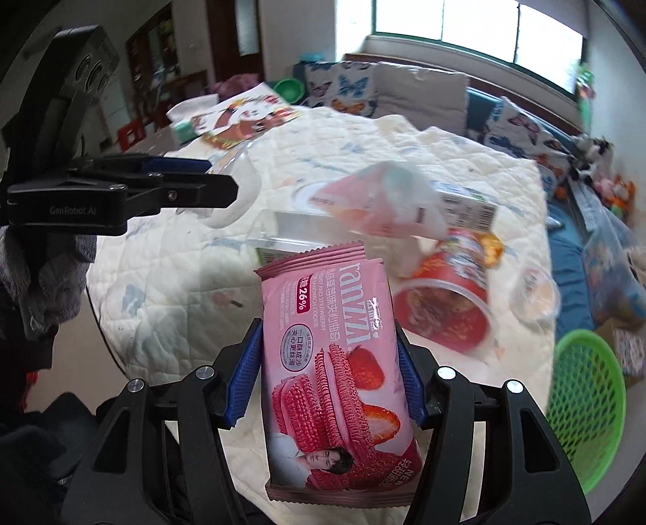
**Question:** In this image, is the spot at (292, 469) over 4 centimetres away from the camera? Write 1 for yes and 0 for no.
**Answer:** 1

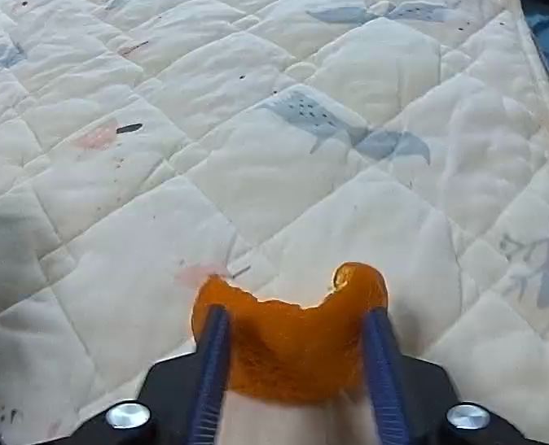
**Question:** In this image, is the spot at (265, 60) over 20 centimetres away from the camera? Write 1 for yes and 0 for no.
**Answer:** 1

